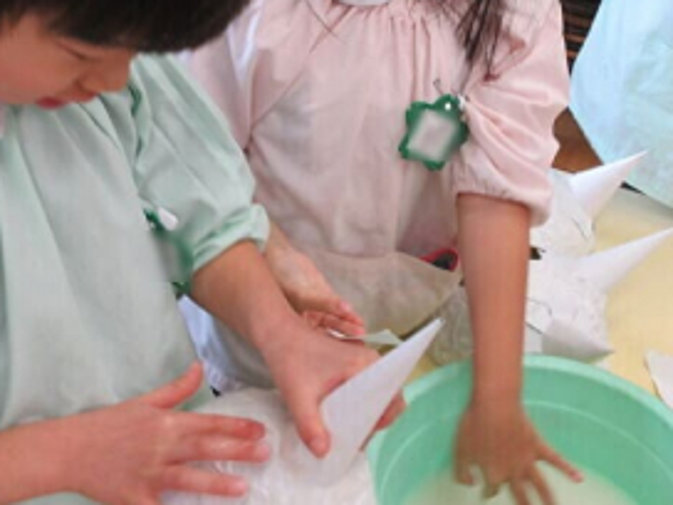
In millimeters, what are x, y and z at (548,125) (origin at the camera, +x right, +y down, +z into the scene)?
(205, -123, 893)

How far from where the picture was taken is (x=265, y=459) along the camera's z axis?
607mm

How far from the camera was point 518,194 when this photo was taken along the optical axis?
849mm

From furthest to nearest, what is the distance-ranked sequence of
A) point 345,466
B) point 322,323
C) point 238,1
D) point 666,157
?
point 666,157
point 322,323
point 345,466
point 238,1

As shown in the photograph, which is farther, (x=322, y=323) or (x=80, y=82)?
(x=322, y=323)

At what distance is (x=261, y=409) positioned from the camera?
0.65 m

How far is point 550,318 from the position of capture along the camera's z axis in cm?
88

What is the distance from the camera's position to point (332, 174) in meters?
0.88

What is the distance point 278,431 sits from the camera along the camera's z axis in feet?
2.07

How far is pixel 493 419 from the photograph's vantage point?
30.0 inches

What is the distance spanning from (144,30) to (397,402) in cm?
34

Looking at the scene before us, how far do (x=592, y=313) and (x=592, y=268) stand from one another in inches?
2.5

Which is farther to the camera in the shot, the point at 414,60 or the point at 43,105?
the point at 414,60

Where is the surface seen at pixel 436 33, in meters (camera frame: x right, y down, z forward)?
(0.09, -0.20, 0.86)

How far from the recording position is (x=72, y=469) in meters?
0.60

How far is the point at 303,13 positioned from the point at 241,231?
0.23m

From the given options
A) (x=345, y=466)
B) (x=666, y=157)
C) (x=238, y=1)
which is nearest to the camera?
(x=238, y=1)

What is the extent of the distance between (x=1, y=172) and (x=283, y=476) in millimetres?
250

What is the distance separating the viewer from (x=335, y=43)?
848 millimetres

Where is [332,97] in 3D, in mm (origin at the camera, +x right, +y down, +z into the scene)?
(-2, -140, 854)

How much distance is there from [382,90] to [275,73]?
96 millimetres

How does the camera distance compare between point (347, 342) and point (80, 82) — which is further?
point (347, 342)

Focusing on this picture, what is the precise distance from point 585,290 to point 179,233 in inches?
16.4
